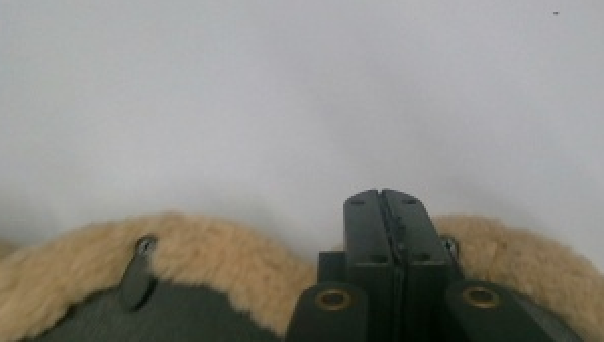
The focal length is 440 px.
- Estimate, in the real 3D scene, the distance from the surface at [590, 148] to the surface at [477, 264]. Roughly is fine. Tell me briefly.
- About 9 centimetres, straight-line.
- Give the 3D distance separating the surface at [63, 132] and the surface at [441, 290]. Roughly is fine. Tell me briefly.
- Around 16 centimetres, point to point.
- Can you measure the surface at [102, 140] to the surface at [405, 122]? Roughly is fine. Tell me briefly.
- The distance is about 12 centimetres.
